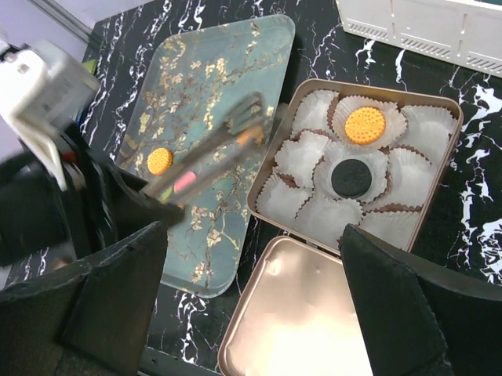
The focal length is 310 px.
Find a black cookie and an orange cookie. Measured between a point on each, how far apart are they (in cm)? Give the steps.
Black cookie: pixel (351, 177), depth: about 35.7 cm
Orange cookie: pixel (365, 124), depth: about 37.1 cm
Difference in the image plane: about 6.8 cm
Depth difference = 37.1 - 35.7 = 1.4 cm
Total distance = sqrt(difference in the image plane^2 + depth difference^2) = sqrt(6.8^2 + 1.4^2) = 6.9 cm
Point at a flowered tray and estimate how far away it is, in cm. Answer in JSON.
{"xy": [204, 78], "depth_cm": 54.1}
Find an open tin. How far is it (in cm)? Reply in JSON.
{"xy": [451, 117], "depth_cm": 30.6}
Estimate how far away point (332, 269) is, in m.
0.35
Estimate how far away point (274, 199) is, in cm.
38.3
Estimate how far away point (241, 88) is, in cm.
49.3
